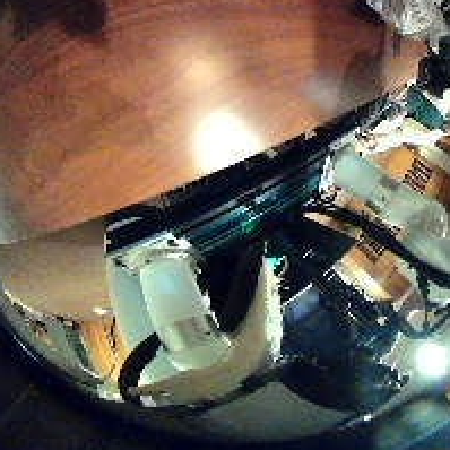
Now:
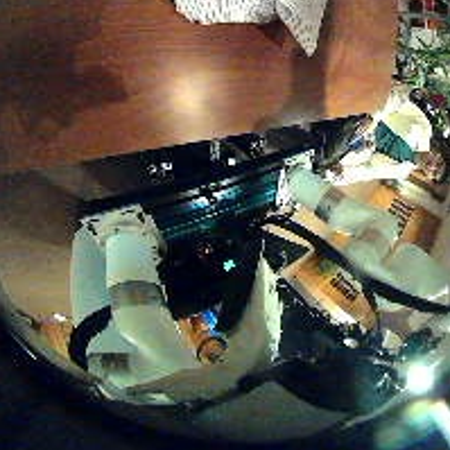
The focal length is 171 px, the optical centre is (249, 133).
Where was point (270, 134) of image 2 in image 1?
hidden
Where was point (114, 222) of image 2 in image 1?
[144, 253]
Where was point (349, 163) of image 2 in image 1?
[381, 132]
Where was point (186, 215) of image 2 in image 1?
[223, 226]
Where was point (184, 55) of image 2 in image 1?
[197, 23]
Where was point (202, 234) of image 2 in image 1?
[242, 238]
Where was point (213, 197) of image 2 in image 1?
[252, 203]
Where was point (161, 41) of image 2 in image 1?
[147, 4]
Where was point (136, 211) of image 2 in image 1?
[166, 239]
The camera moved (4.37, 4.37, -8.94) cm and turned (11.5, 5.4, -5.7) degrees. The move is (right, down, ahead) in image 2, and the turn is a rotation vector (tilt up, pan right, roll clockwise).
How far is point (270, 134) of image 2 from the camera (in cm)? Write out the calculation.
In image 1: hidden, so can't triangulate
Depth ≈ 106.5 cm
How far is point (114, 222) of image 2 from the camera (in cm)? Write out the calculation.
In image 1: (144, 253)
Lens distortion: too large to triangulate
Depth ≈ 23.6 cm
